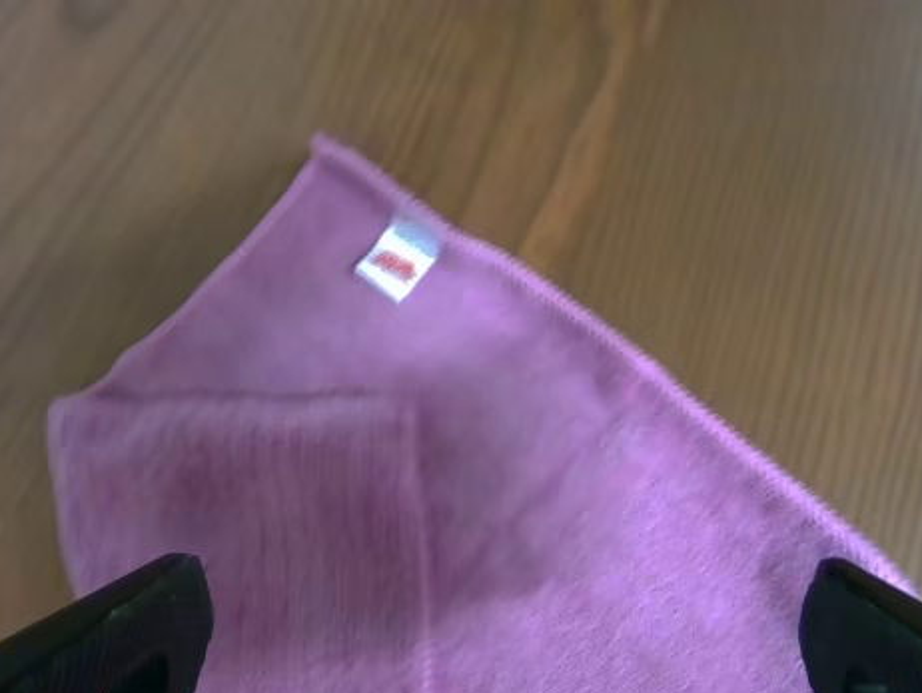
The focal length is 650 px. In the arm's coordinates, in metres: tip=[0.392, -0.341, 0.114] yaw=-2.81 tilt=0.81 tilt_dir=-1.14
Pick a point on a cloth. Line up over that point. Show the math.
Cloth: at (497, 538)
Going straight down, the gripper lands at: (536, 592)
Gap right in the image: about -0.012 m
Gap up in the image: about 0.016 m
Image right, in the arm's axes = (cos(yaw), sin(yaw)) = (cos(-2.81), sin(-2.81)) = (-0.946, -0.326)
Image up, in the arm's axes = (-sin(yaw), cos(yaw)) = (0.326, -0.946)
Move = gap right * image right + gap up * image up = -0.012 * (-0.946, -0.326) + 0.016 * (0.326, -0.946) = (0.017, -0.011) m
Goal = tip + move = (0.392, -0.341) + (0.017, -0.011) = (0.409, -0.352) m
Length of the move = sqrt(0.017^2 + (-0.011)^2) = 0.02025 m
Lined up before the move (within 0.02 m)? 0.02025 >= 0.02, so no
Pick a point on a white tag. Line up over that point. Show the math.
White tag: at (396, 266)
Going straight down, the gripper lands at: (536, 592)
Gap right in the image: about -0.052 m
Gap up in the image: about 0.116 m
Image right, in the arm's axes = (cos(yaw), sin(yaw)) = (cos(-2.81), sin(-2.81)) = (-0.946, -0.326)
Image up, in the arm's axes = (-sin(yaw), cos(yaw)) = (0.326, -0.946)
Move = gap right * image right + gap up * image up = -0.052 * (-0.946, -0.326) + 0.116 * (0.326, -0.946) = (0.087, -0.093) m
Goal = tip + move = (0.392, -0.341) + (0.087, -0.093) = (0.479, -0.434) m
Length of the move = sqrt(0.087^2 + (-0.093)^2) = 0.127 m
Lined up before the move (within 0.02 m)? 0.127 >= 0.02, so no
